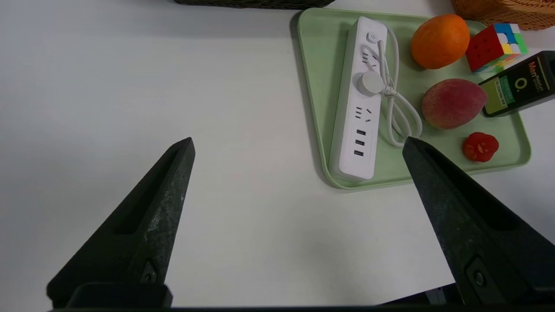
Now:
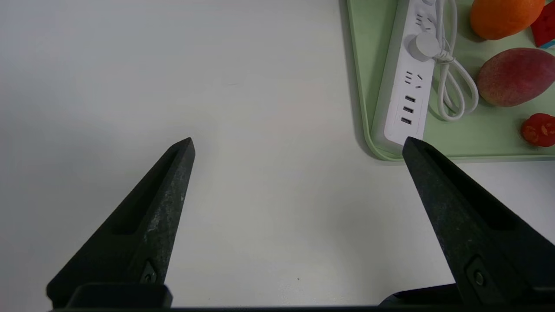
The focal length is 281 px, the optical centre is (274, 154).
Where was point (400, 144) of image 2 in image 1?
[355, 175]
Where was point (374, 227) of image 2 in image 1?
[338, 253]
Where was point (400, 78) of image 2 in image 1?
[351, 114]
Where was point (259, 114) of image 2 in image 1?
[224, 158]
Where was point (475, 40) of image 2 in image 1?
[417, 70]
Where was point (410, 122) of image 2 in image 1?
[362, 154]
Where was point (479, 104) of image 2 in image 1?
[424, 129]
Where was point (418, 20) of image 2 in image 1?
[364, 58]
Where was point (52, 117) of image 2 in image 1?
[20, 181]
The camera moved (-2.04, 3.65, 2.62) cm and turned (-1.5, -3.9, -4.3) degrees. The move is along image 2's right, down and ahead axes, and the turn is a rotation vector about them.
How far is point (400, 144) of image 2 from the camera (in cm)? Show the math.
Same point in image 1: (355, 175)
Lens distortion: small
Without the rotation = (355, 175) rotated by (1.5, 3.9, 4.3) degrees = (374, 175)
Parallax in y = 175 - 144 = 31 px
Pixels from centre = 175 - 154 = 21 px
Depth = (focal length * move down - pixels from centre * move ahead) / parallax = (281 * 3.65 - 21 * 2.62) / 31 = (1025.65 - 55.02) / 31 = 970.63 / 31 = 31.3 cm
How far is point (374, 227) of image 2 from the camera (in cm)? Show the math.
Same point in image 1: (338, 253)
Lens distortion: small
Without the rotation = (338, 253) rotated by (1.5, 3.9, 4.3) degrees = (350, 252)
Parallax in y = 252 - 227 = 25 px
Pixels from centre = 252 - 154 = 98 px
Depth = (focal length * move down - pixels from centre * move ahead) / parallax = (281 * 3.65 - 98 * 2.62) / 25 = (1025.65 - 256.76) / 25 = 768.89 / 25 = 30.8 cm
